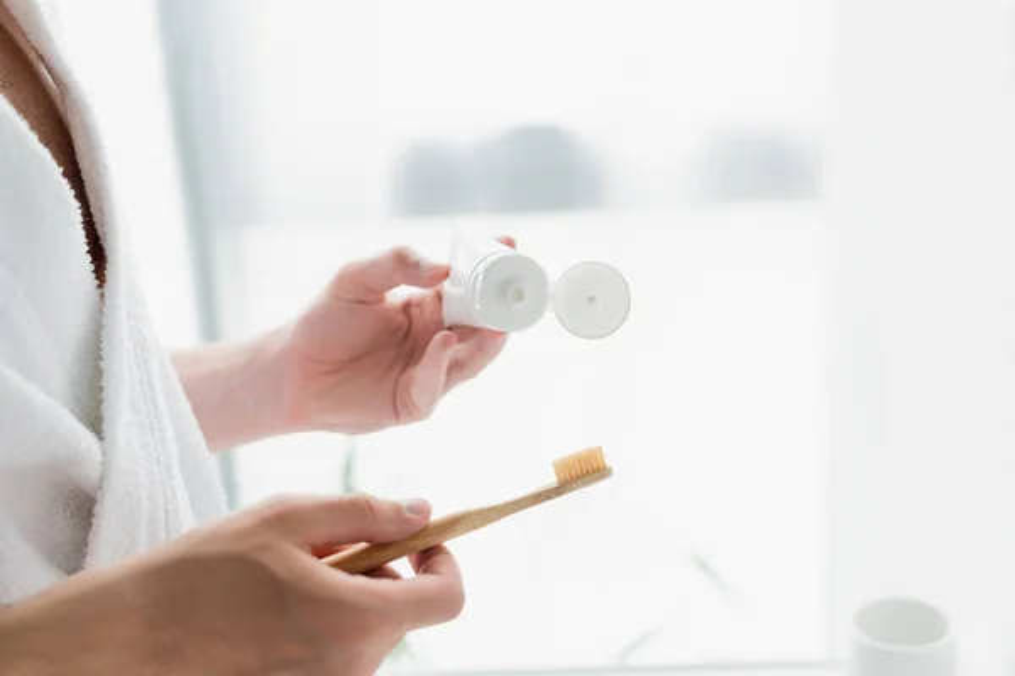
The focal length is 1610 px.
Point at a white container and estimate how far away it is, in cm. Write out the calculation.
Position in the image: (530, 291)
Edge pixels: (449, 279), (630, 308)
Span in the image = √((630 − 449)² + (308 − 279)²) = 183 px
Real span ≈ 8.6 cm
Distance = focal length × real span ÷ span in the image = 1610 × 8.6 ÷ 183 = 75.7 cm
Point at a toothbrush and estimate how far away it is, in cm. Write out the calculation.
Position in the image: (474, 517)
Edge pixels: (329, 565), (609, 467)
Span in the image = √((609 − 329)² + (565 − 467)²) = 297 px
Real span ≈ 12.3 cm
Distance = focal length × real span ÷ span in the image = 1610 × 12.3 ÷ 297 = 66.7 cm
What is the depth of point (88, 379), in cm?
69.3
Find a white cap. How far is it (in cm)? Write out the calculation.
Position in the image: (591, 299)
Edge pixels: (554, 310), (630, 291)
Span in the image = √((630 − 554)² + (310 − 291)²) = 78 px
Real span ≈ 3.7 cm
Distance = focal length × real span ÷ span in the image = 1610 × 3.7 ÷ 78 = 76.4 cm
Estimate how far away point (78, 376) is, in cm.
68.7
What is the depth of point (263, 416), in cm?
87.4
